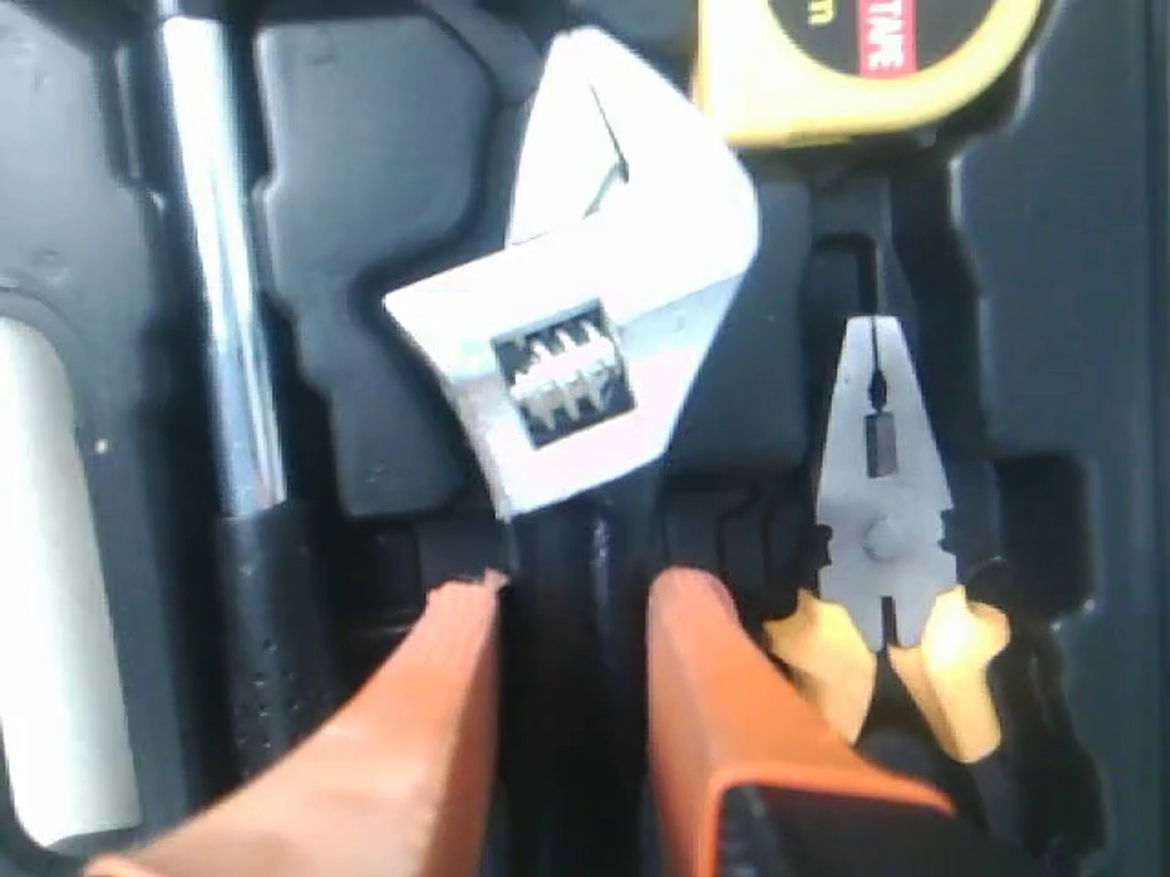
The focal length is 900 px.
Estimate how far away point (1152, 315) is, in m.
0.16
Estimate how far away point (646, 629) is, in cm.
12.0
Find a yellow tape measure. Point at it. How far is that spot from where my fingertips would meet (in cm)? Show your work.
Where the fingertips would meet: at (577, 640), depth ≈ 12.0 cm
Yellow tape measure: at (790, 72), depth ≈ 14.4 cm
Forward = object depth − fingertip depth = 14.4 − 12.0 = 2.4 cm
Right of the fingertips ≈ 3.4 cm
Down from the fingertips ≈ -8.4 cm
Total distance = √(forward² + right² + down²) = √(2.4² + 3.4² + (-8.4)²) = 9.4 cm
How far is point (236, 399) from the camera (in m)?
0.15
